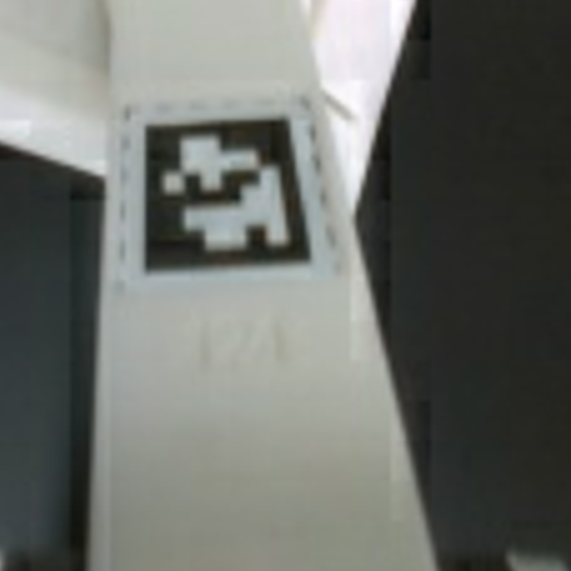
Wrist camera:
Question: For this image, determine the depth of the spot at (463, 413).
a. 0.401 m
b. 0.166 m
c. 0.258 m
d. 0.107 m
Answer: c. 0.258 m

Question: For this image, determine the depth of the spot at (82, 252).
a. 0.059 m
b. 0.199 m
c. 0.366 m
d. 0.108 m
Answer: b. 0.199 m

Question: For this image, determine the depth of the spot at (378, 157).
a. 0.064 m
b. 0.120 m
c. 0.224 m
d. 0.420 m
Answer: c. 0.224 m

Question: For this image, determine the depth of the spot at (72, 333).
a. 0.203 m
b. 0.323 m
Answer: a. 0.203 m

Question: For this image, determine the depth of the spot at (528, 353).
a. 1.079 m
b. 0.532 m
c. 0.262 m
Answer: c. 0.262 m

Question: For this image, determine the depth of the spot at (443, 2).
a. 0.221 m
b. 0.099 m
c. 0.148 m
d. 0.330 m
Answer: a. 0.221 m

